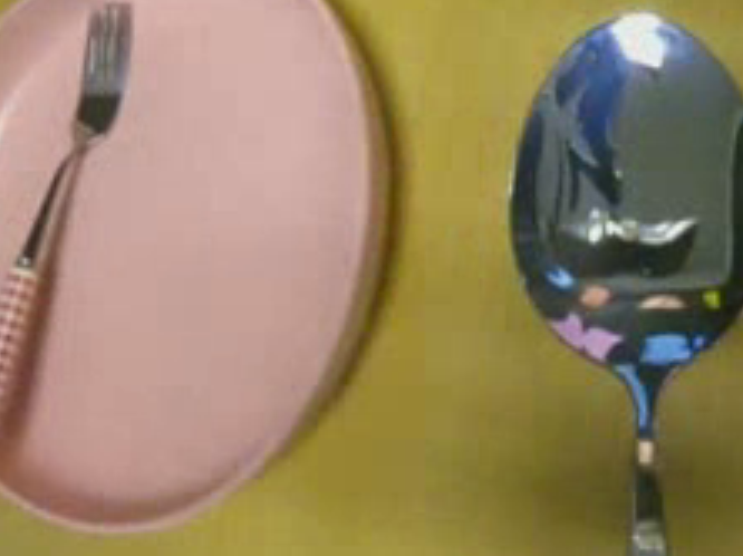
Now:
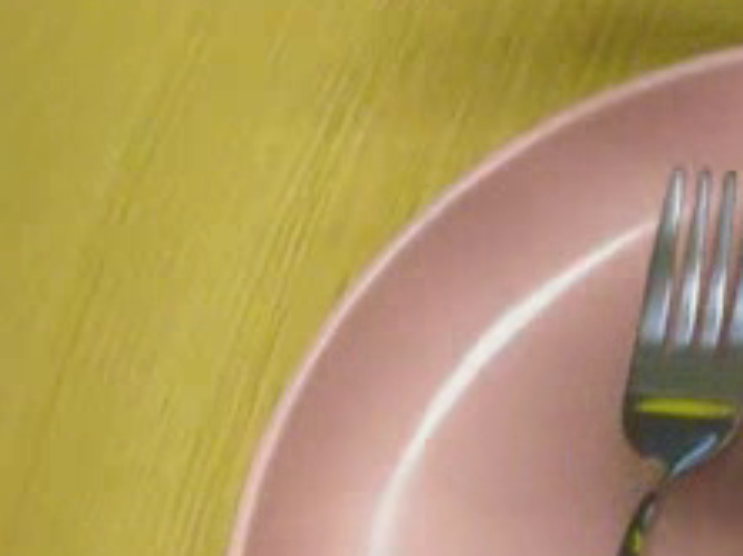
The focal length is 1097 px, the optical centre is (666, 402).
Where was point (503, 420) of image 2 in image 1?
[17, 150]
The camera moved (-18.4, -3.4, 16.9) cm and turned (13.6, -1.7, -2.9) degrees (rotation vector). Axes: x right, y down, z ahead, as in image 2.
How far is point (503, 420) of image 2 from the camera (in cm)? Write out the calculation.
In image 1: (17, 150)
Lens distortion: too large to triangulate
Depth by eye: about 17.6 cm
